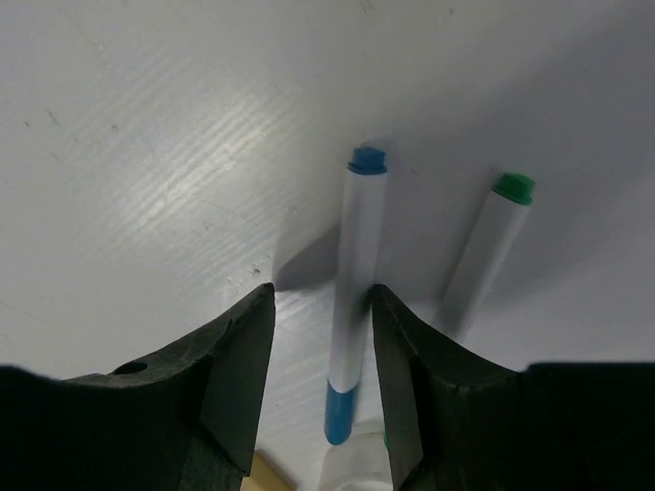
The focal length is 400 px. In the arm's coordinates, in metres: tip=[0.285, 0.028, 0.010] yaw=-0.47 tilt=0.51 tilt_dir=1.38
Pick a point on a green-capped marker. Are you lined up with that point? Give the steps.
Green-capped marker: at (487, 254)
Where the gripper would land: (322, 291)
Offset right in the image ~ 0.057 m
Offset up in the image ~ 0.018 m
Image right, in the arm's axes = (cos(yaw), sin(yaw)) = (cos(-0.47), sin(-0.47)) = (0.892, -0.453)
Image up, in the arm's axes = (-sin(yaw), cos(yaw)) = (0.453, 0.892)
Move = offset right * image right + offset up * image up = 0.057 * (0.892, -0.453) + 0.018 * (0.453, 0.892) = (0.059, -0.010) m
New position = tip + move = (0.285, 0.028) + (0.059, -0.010) = (0.344, 0.018) m
Length of the move = sqrt(0.059**2 + (-0.010)**2) = 0.060 m
Lined up (within 0.02 m)? 0.060 >= 0.02, so no
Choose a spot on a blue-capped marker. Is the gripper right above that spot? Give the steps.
Blue-capped marker: at (354, 276)
Where the gripper would land: (322, 291)
Offset right in the image ~ 0.013 m
Offset up in the image ~ 0.010 m
Image right, in the arm's axes = (cos(yaw), sin(yaw)) = (cos(-0.47), sin(-0.47)) = (0.892, -0.453)
Image up, in the arm's axes = (-sin(yaw), cos(yaw)) = (0.453, 0.892)
Move = offset right * image right + offset up * image up = 0.013 * (0.892, -0.453) + 0.010 * (0.453, 0.892) = (0.016, 0.003) m
New position = tip + move = (0.285, 0.028) + (0.016, 0.003) = (0.301, 0.031) m
Length of the move = sqrt(0.016**2 + 0.003**2) = 0.016 m
Lined up (within 0.02 m)? 0.016 < 0.02, so yes
